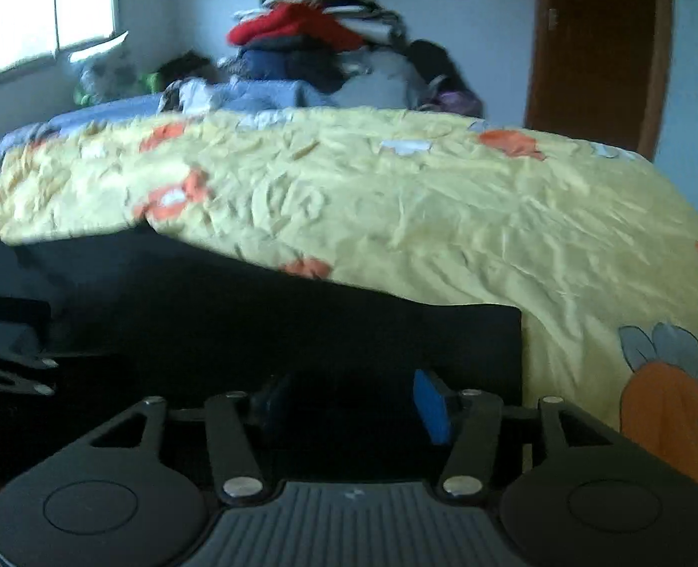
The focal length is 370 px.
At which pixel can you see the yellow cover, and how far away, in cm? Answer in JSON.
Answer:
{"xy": [459, 204], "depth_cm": 31.4}

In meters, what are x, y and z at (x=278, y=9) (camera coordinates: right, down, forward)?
(-0.355, -1.352, 1.464)

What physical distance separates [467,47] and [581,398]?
240.2 cm

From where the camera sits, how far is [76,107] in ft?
5.465

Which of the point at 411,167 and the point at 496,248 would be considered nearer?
the point at 496,248

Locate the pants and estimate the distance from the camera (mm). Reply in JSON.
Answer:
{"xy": [208, 315], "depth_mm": 190}

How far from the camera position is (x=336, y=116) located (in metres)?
0.582

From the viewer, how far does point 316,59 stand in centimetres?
161.3

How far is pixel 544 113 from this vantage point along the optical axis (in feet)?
6.345

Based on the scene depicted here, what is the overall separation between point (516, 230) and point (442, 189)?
90mm

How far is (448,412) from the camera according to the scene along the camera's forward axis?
3.52 inches

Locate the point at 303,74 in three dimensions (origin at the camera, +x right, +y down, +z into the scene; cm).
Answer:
(-22.4, -101.4, 160.6)

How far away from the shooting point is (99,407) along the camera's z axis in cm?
14.1

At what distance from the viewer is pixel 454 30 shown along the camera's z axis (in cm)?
186.1

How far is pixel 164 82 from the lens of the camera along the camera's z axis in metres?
2.110

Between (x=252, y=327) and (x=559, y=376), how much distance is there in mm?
158

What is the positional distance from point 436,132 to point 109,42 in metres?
2.446

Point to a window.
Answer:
[53,4]

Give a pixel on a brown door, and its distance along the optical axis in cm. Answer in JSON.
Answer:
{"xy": [599, 49], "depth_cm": 155.3}

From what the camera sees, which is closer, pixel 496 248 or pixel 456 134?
pixel 496 248

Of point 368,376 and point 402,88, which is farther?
point 402,88
